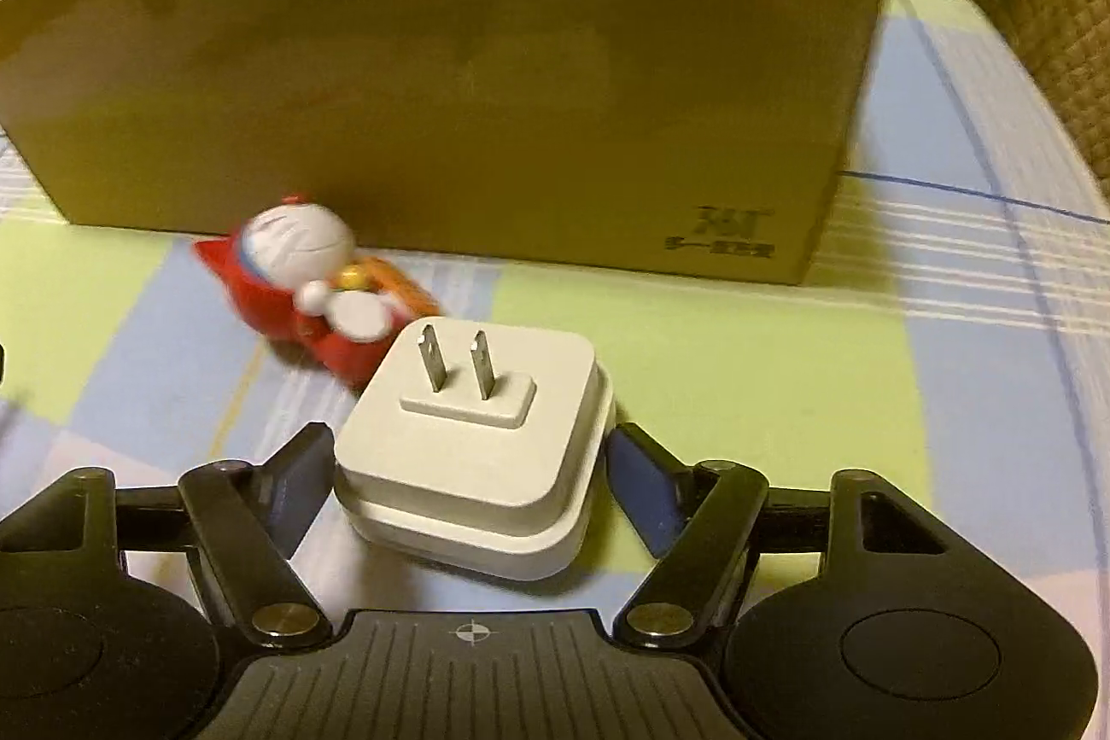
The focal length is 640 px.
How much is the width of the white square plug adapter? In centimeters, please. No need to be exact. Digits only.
5
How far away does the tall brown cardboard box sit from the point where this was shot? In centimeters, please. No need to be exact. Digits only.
17
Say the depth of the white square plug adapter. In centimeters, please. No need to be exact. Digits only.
12
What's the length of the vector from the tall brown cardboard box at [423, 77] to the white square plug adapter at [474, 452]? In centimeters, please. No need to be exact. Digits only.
10
